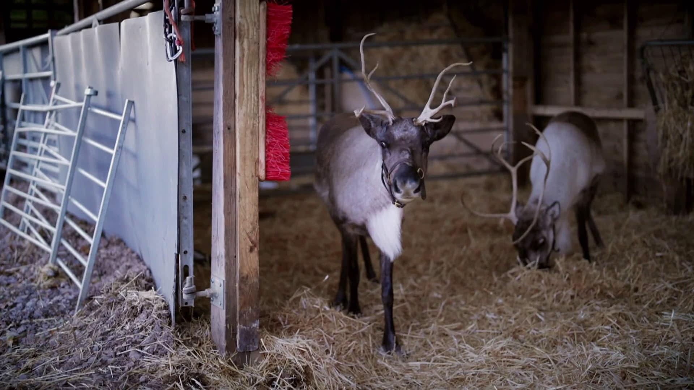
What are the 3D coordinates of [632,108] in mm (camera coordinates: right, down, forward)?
(2971, -896, 7344)

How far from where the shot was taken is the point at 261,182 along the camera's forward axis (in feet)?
31.2

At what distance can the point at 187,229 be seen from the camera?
3.79 meters

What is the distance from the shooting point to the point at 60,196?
652 centimetres

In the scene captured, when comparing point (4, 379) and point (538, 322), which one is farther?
point (538, 322)

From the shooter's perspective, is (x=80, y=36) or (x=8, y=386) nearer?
(x=8, y=386)

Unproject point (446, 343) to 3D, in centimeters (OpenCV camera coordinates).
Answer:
(63, 94, 449)

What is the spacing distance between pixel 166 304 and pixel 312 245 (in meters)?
2.84

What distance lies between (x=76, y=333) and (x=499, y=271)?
11.0 ft

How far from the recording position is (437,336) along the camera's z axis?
181 inches

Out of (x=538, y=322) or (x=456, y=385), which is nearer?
(x=456, y=385)

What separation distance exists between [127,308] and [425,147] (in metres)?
1.94

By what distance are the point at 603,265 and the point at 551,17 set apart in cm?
394

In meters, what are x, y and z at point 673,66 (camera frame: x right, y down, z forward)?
(2.97, -1.16, 6.42)

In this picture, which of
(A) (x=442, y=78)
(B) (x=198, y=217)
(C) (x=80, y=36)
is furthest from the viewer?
(A) (x=442, y=78)

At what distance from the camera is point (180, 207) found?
12.4 feet

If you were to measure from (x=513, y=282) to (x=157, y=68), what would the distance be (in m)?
3.07

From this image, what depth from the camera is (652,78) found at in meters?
7.03

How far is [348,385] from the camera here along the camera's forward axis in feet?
12.5

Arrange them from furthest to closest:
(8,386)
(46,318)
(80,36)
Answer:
(80,36) → (46,318) → (8,386)

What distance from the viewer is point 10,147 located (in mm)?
7793

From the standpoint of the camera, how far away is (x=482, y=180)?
902cm

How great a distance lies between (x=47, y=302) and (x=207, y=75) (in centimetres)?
718
